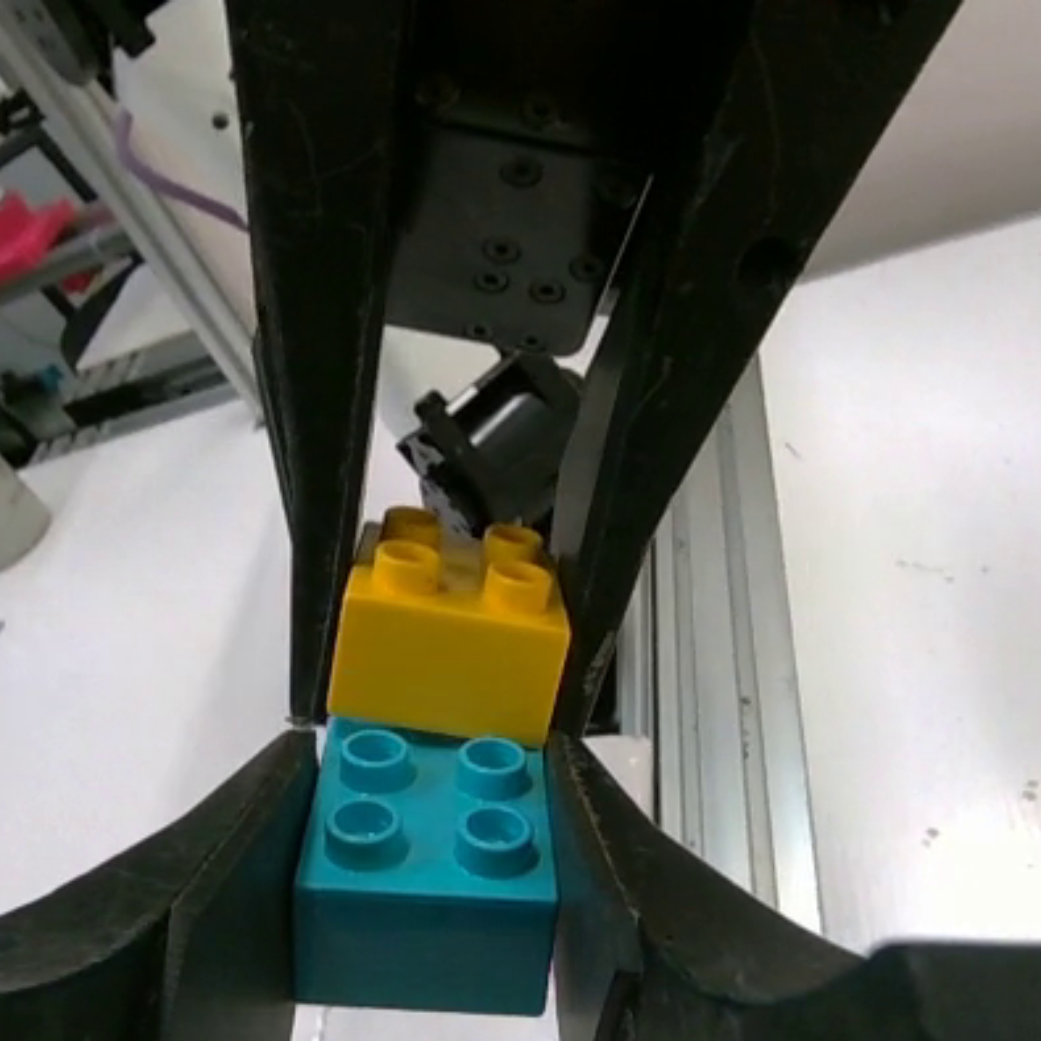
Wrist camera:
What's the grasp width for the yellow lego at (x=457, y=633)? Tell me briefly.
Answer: roughly 31 millimetres
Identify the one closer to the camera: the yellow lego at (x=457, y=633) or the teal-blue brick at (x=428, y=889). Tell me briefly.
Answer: The teal-blue brick is nearer.
